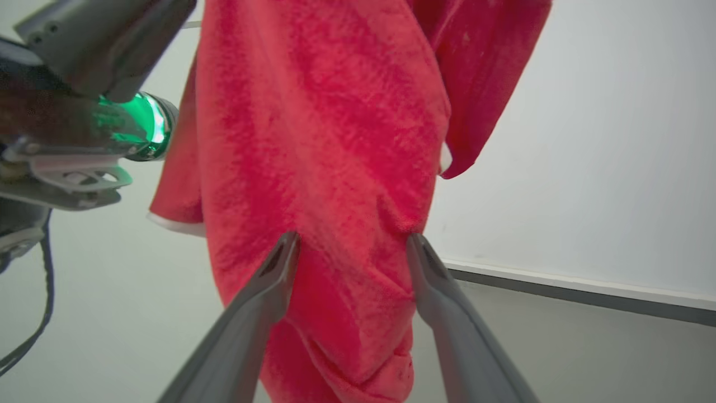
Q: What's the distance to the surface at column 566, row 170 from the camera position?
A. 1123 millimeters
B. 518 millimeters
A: B.
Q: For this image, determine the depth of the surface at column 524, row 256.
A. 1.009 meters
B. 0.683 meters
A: B.
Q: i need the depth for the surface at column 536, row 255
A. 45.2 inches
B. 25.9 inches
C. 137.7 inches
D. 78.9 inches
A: B.
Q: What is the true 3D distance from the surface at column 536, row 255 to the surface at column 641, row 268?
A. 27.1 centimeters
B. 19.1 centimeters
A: B.
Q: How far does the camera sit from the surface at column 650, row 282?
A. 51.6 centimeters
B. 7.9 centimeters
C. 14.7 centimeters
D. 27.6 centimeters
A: A.
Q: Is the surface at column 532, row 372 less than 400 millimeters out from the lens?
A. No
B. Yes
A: A.
